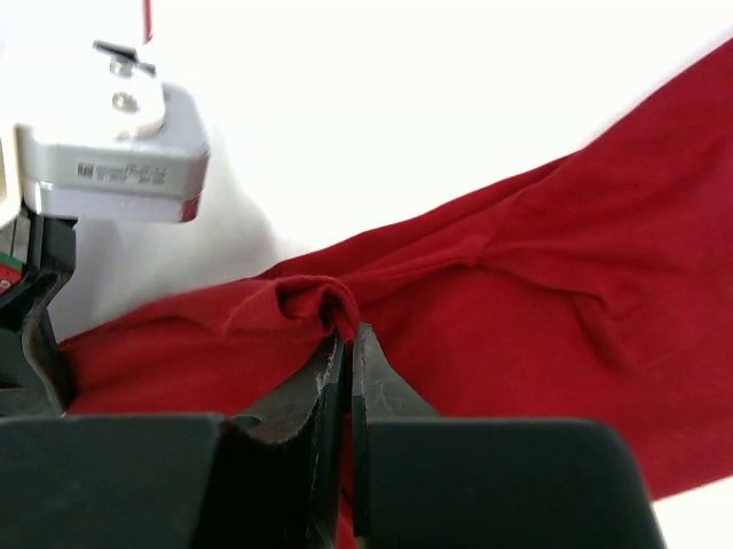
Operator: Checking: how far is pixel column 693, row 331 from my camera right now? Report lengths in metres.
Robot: 0.219 m
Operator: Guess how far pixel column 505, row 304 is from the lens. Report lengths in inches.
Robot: 8.9 in
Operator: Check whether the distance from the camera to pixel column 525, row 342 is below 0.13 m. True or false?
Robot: false
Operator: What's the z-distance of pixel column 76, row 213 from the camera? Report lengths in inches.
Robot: 4.7 in
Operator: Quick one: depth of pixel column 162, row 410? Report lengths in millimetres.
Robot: 210 mm
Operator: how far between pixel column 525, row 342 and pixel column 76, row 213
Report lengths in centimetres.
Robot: 19.4 cm
